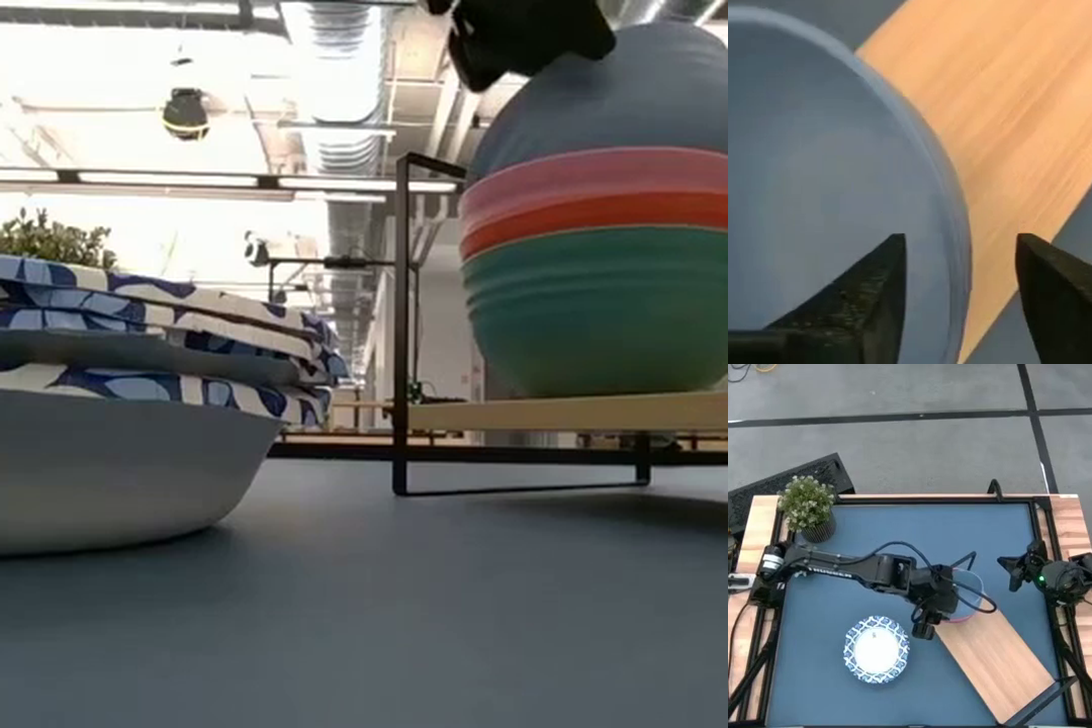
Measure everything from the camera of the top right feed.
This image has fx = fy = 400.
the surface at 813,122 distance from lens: 170 mm.
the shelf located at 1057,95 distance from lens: 282 mm.
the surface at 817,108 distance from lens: 165 mm.
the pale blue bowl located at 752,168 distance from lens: 181 mm.
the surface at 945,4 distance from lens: 315 mm.
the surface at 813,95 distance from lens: 161 mm.
